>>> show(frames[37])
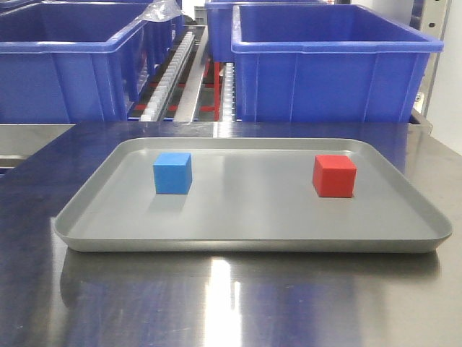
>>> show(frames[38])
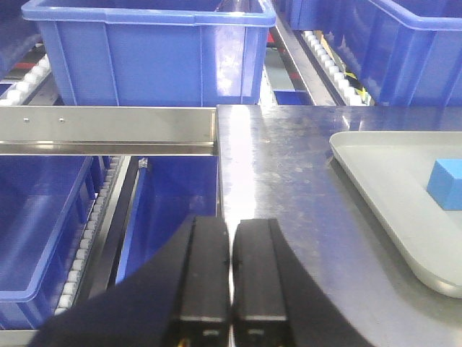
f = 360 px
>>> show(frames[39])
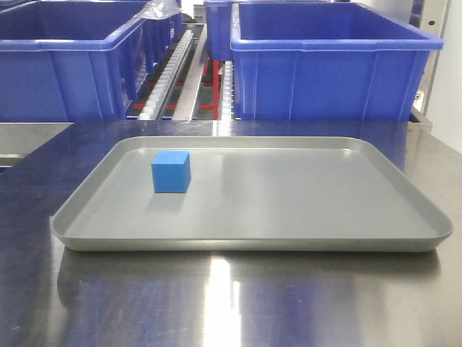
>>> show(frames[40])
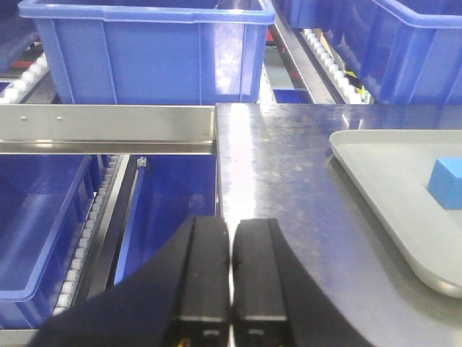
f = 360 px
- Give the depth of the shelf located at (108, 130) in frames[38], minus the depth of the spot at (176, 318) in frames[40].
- 52.4 centimetres
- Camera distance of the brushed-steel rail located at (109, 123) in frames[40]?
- about 58.4 centimetres
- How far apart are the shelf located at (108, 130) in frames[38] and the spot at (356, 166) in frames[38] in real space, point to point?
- about 39.5 centimetres
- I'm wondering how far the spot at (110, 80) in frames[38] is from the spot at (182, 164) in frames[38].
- about 58.0 centimetres
